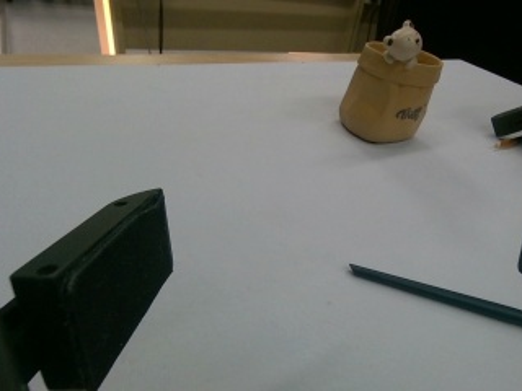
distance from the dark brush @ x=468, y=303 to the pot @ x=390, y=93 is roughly 18.8 centimetres
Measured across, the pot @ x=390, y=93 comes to 7.6 centimetres.
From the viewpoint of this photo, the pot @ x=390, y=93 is 30.8 centimetres away.
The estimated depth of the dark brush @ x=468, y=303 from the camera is 19.3 centimetres.
